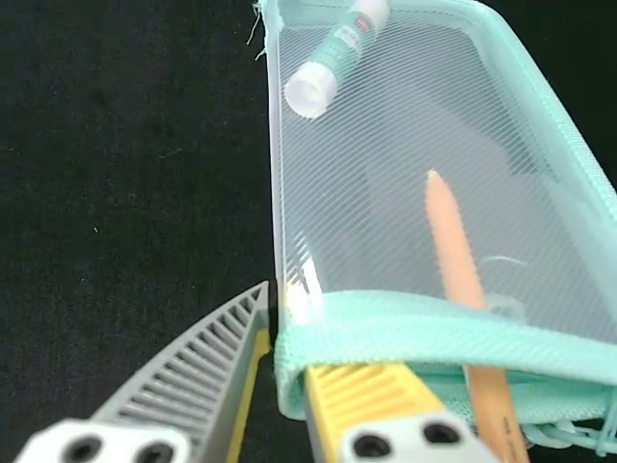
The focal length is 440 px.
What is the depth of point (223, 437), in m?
0.084
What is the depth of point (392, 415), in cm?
8.0
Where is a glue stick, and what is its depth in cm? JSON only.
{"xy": [333, 53], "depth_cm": 20.4}
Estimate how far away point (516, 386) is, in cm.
12.2
